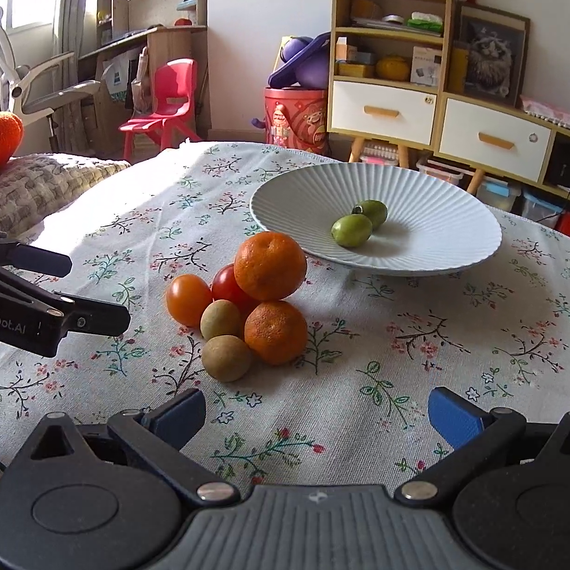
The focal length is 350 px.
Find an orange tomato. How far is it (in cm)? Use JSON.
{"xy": [188, 299], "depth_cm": 20.5}
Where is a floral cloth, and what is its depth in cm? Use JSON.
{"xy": [505, 348], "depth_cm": 21.4}
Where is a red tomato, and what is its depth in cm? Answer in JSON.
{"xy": [225, 283], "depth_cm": 21.1}
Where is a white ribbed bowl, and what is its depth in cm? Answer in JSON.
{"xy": [435, 218], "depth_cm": 30.2}
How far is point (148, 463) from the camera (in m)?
0.062
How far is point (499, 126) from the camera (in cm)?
86.7
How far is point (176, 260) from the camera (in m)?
0.264
